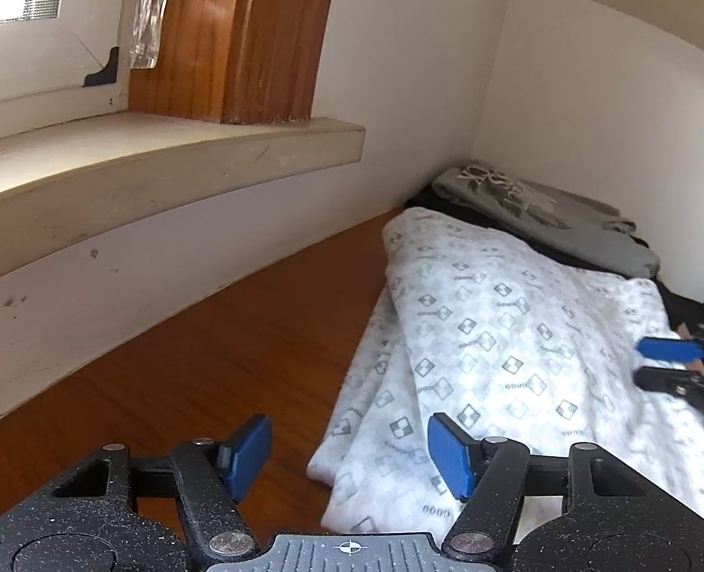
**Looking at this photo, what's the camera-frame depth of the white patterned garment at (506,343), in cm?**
Maybe 18.9 centimetres.

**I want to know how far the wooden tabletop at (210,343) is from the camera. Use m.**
0.221 metres from the camera.

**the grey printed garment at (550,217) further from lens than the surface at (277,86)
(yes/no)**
yes

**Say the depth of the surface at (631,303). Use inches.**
I'd say 11.8 inches.

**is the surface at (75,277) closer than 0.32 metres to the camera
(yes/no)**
yes

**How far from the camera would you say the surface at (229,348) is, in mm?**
That's 221 millimetres.

